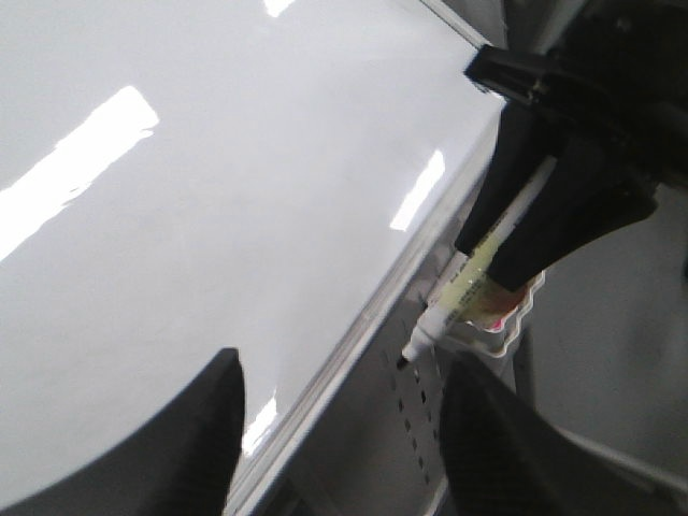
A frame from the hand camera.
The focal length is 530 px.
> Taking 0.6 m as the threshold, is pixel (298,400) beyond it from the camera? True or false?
False
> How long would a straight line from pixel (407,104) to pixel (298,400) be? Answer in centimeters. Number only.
28.6
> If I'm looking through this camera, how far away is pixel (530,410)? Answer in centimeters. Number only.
8.8
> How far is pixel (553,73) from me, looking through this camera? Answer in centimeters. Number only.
23.0
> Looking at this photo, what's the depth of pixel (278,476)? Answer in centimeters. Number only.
33.1
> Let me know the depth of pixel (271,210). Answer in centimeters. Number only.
40.0
